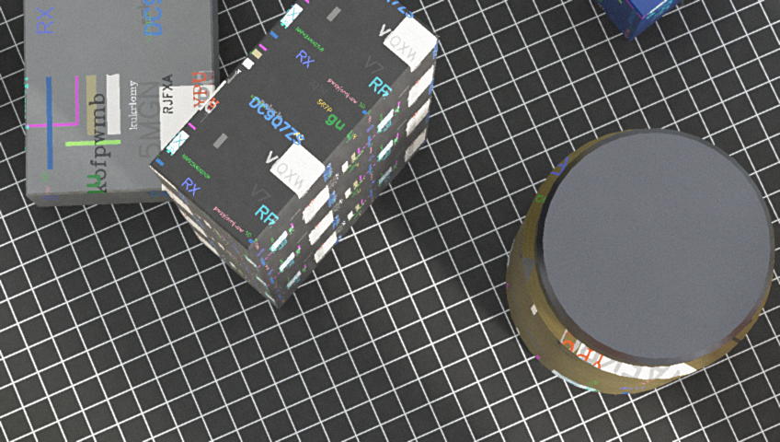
In this image, the depth of the jar seen at [640, 261] is roughly 64.3 cm.
When the box seen at [303, 137] and the surface at [312, 239] are compared by camera distance, the farther is the surface at [312, 239].
The depth of the surface at [451, 25] is 77.3 cm.
From where the picture was taken, the surface at [399, 16] is about 59.4 cm away.
The camera sees the surface at [562, 355] at a depth of 68.5 cm.
The estimated depth of the surface at [715, 251] from the camera is 64.4 cm.
